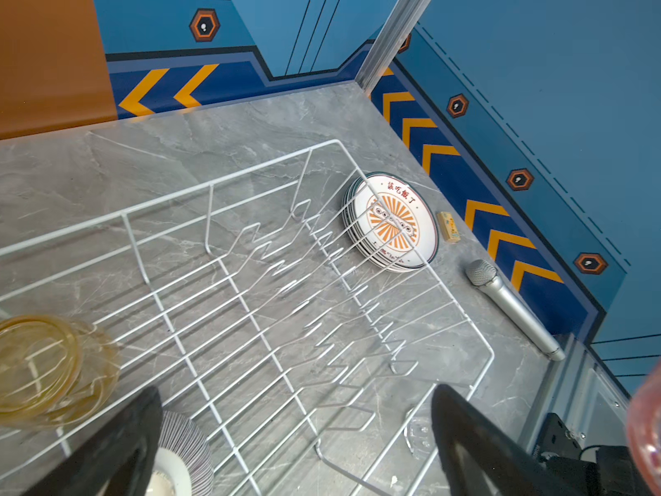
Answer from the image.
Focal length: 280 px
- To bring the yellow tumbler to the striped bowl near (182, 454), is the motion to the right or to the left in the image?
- right
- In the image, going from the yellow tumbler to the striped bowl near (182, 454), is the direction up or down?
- down
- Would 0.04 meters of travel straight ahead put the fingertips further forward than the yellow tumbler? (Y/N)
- N
